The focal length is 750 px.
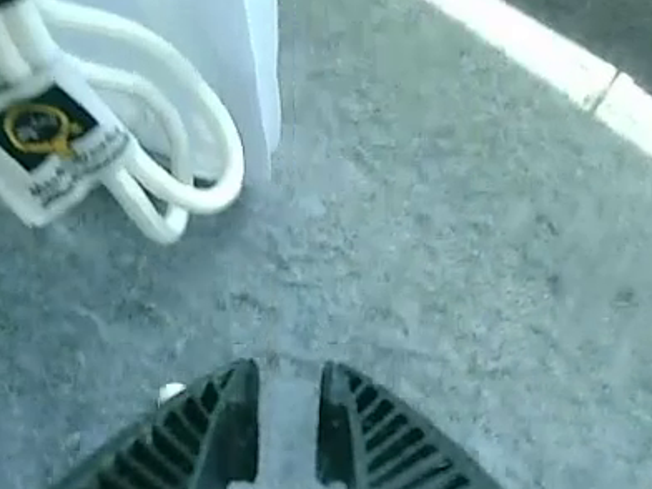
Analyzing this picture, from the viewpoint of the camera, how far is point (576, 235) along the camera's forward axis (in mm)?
315

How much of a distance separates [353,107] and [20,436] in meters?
0.193

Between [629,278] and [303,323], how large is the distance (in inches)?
5.31

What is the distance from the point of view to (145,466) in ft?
0.332

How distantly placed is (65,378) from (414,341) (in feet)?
0.415

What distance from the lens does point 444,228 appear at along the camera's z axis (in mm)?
311

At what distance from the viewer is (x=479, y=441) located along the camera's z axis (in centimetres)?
26.5

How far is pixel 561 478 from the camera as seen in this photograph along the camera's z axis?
0.858ft

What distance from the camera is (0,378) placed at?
25.9 centimetres

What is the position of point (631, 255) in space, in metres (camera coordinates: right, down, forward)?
(0.126, 0.004, 0.313)

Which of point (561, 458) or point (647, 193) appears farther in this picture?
point (647, 193)

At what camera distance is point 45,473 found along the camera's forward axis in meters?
0.244

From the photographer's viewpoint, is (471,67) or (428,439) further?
(471,67)

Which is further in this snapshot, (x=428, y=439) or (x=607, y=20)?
(x=607, y=20)

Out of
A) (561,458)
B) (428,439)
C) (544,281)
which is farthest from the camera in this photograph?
(544,281)

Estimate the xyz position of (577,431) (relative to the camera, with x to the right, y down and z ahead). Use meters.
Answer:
(0.090, 0.067, 0.271)

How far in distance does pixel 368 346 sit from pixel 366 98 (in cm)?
12.3

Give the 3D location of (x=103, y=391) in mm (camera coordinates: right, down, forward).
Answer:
(-77, 51, 260)

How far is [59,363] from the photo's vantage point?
264mm

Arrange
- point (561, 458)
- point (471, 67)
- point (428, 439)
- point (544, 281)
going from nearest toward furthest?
point (428, 439) → point (561, 458) → point (544, 281) → point (471, 67)

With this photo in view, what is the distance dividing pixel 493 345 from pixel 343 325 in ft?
0.187

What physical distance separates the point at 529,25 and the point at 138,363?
256 mm

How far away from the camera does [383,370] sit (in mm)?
274
